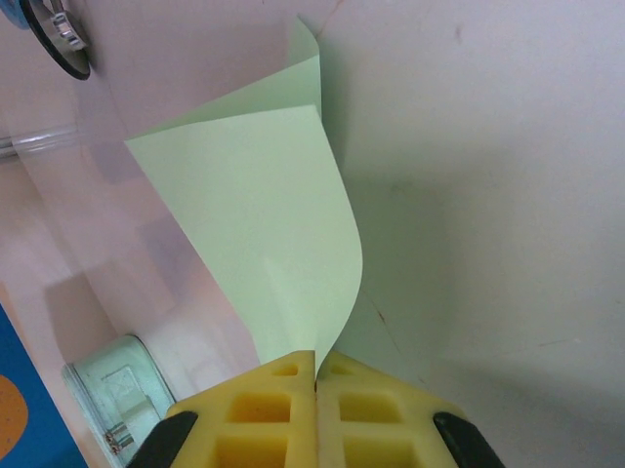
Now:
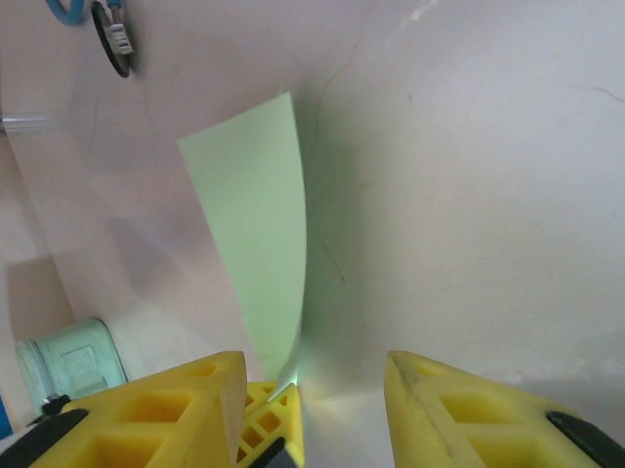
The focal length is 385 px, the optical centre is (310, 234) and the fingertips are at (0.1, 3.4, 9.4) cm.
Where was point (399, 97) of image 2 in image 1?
[436, 35]
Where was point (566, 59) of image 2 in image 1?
out of view
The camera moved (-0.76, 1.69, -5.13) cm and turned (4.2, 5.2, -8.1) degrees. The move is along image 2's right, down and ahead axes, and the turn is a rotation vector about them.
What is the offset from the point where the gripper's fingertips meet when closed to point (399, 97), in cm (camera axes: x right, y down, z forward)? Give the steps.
In image 1: (436, 35)
Lens distortion: small
With the camera's turn undone = (436, 35) rotated by (-4.2, -5.2, 8.1) degrees = (418, 90)
Disparity in x = 418 - 399 = 19 px
Pixels from centre = 418 - 310 = 108 px
Depth = (focal length × move right - pixels from centre × move ahead) / disparity = (385 × (-0.76) - 108 × (-5.13)) / 19 = (-292.6 - (-554.04)) / 19 = 261.44 / 19 = 13.8 cm
Right of the camera = (x - centre x) × depth / focal length = (399 - 310) × 13.8 / 385 = 3.2 cm
Down from the camera = (y - centre y) × depth / focal length = (97 - 234) × 13.8 / 385 = -4.9 cm
From the fingertips = (right, down, depth) - fingertips = (3.2, -4.9, 13.8) - (0.1, 3.4, 9.4) = (3.1, -8.3, 4.4) cm
If I closed now, would that point be between the fingertips? no
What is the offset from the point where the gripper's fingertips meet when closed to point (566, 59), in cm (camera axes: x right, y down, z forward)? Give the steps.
In image 1: out of view, so can't triangulate
Estimated depth ≈ 9.5 cm
Right of the camera = (x - centre x) × depth / focal length = (566 - 310) × 9.5 / 385 = 6.3 cm
Down from the camera = (y - centre y) × depth / focal length = (59 - 234) × 9.5 / 385 = -4.3 cm
From the fingertips = (right, down, depth) - fingertips = (6.3, -4.3, 9.5) - (0.1, 3.4, 9.4) = (6.2, -7.7, 0.1) cm
If I closed now, would that point be between the fingertips? no
